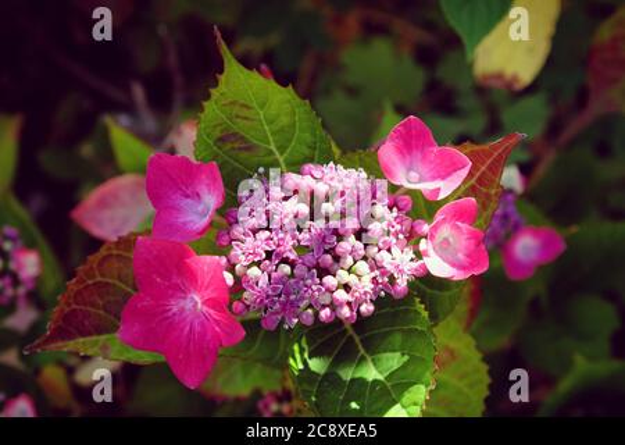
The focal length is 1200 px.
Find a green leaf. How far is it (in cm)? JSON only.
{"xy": [257, 125], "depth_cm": 38.3}
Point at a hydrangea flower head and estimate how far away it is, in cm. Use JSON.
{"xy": [332, 246], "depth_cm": 35.7}
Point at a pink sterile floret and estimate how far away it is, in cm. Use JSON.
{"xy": [179, 309], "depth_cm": 36.2}
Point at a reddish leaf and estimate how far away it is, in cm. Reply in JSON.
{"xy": [96, 308], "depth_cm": 39.3}
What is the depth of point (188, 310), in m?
0.361
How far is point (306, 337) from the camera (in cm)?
38.4
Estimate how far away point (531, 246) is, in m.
0.498
